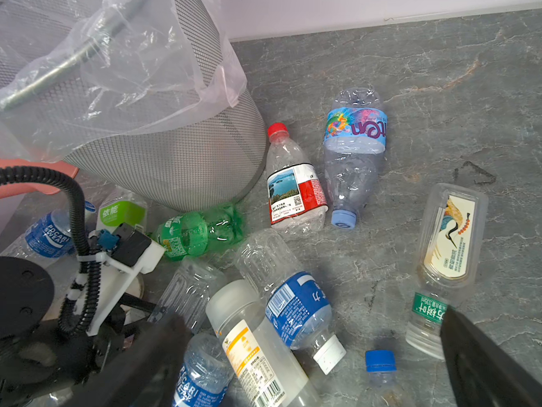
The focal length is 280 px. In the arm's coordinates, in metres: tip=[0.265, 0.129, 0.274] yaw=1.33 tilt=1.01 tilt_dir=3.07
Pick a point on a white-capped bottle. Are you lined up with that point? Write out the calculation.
White-capped bottle: pixel (280, 390)
Spot straight below the gripper: (372, 340)
Gap right in the image ≈ -0.090 m
Gap up in the image ≈ -0.042 m
Image right, in the arm's axes = (cos(yaw), sin(yaw)) = (cos(1.33), sin(1.33)) = (0.238, 0.971)
Image up, in the arm's axes = (-sin(yaw), cos(yaw)) = (-0.971, 0.238)
Move = gap right * image right + gap up * image up = -0.090 * (0.238, 0.971) + (-0.042) * (-0.971, 0.238) = (0.019, -0.097) m
Goal = tip + move = (0.265, 0.129) + (0.019, -0.097) = (0.284, 0.032) m
Length of the move = sqrt(0.019^2 + (-0.097)^2) = 0.099 m
Lined up (within 0.02 m)? 0.099 >= 0.02, so no
